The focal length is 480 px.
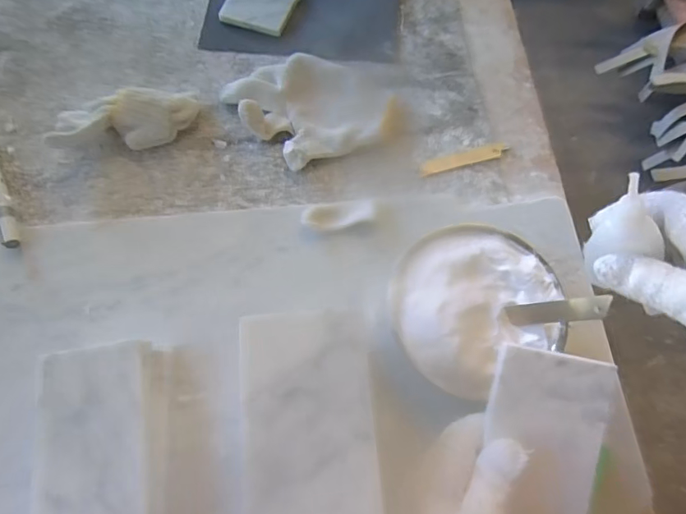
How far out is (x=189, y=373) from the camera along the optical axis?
40.9 centimetres

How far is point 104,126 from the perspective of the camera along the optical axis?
19.63 inches

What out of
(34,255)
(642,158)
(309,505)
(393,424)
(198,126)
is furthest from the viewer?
(642,158)

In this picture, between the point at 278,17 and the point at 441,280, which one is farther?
the point at 278,17

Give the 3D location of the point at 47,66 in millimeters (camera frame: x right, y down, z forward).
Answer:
(-330, -213, 552)

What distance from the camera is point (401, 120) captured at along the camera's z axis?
504 millimetres

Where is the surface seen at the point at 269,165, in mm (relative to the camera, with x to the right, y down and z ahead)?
(-75, -95, 499)

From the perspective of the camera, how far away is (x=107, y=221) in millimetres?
477

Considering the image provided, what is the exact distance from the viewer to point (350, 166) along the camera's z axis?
0.496m

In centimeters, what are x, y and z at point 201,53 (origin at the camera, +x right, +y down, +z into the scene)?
(-16.0, -23.2, 55.3)

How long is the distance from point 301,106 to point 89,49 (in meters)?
0.259

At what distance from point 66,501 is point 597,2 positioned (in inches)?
79.74

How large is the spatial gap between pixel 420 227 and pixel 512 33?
306 mm

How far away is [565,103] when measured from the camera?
1728mm

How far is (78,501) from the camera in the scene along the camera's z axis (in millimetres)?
340

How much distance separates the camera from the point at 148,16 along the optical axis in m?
0.576

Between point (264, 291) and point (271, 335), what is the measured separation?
5.43 inches

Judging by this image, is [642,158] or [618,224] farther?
[642,158]

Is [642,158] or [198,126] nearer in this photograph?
[198,126]

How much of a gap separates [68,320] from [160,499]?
7.00 inches

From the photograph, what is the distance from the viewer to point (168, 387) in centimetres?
39.4

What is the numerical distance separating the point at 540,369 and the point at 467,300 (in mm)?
100

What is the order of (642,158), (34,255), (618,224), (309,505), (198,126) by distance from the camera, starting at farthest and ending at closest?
(642,158) > (198,126) > (34,255) > (618,224) > (309,505)
